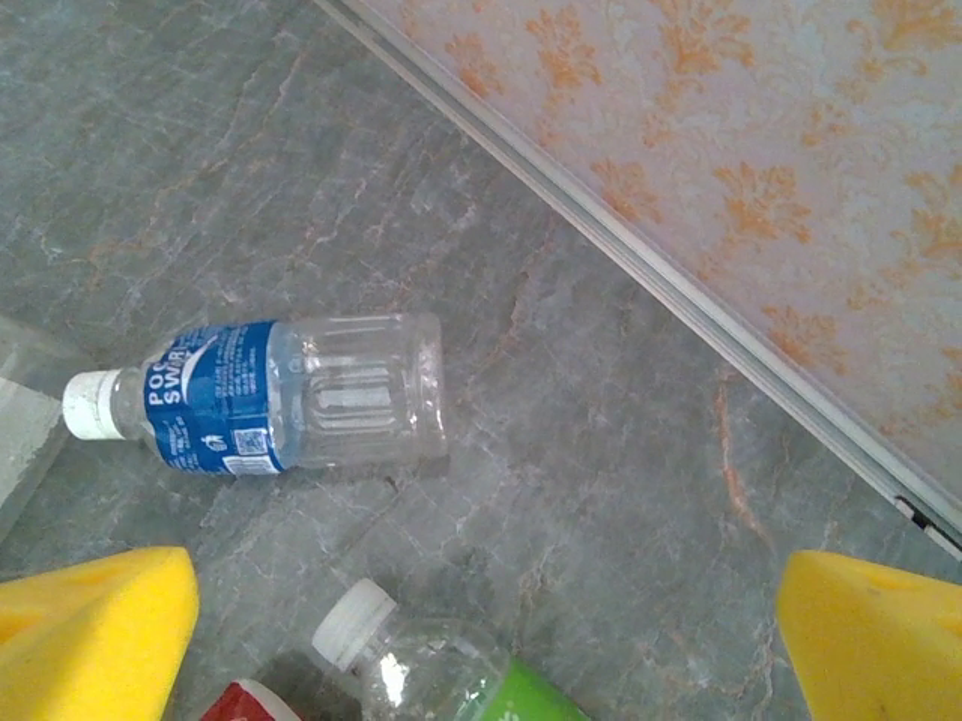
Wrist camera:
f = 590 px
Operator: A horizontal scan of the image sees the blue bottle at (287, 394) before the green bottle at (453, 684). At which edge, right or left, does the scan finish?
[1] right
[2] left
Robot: [1]
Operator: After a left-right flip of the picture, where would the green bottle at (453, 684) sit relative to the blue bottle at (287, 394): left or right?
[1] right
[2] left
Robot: [2]
